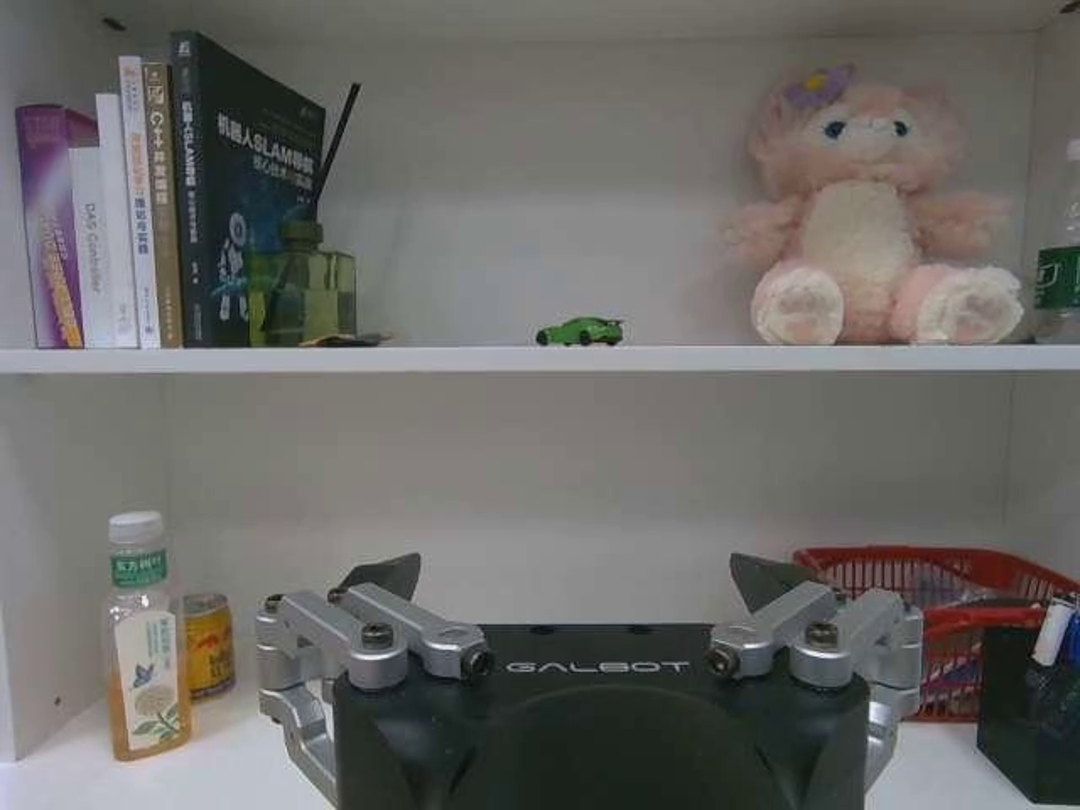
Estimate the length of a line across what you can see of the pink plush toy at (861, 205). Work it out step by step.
Real span ~ 21.3 cm
Edges: (753, 205), (1004, 205)
Span in the image = 1004 - 753 = 251 px
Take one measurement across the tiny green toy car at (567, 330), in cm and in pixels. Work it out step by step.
Real span ~ 7.5 cm
Edges: (539, 330), (621, 330)
Span in the image = 621 - 539 = 82 px
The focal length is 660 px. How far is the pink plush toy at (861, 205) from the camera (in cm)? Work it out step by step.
Depth = focal length * real span / span in the image = 660 * 21.3 / 251 = 56.0 cm
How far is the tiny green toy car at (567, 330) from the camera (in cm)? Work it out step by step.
Depth = focal length * real span / span in the image = 660 * 7.5 / 82 = 60.4 cm
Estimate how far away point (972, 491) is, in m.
0.74
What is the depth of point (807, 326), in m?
0.53
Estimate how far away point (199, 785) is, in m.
0.53
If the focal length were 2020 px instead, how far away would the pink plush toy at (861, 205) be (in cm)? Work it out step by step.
Depth = focal length * real span / span in the image = 2020 * 21.3 / 251 = 171.4 cm
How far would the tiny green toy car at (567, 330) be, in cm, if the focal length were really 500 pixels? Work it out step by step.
Depth = focal length * real span / span in the image = 500 * 7.5 / 82 = 45.7 cm
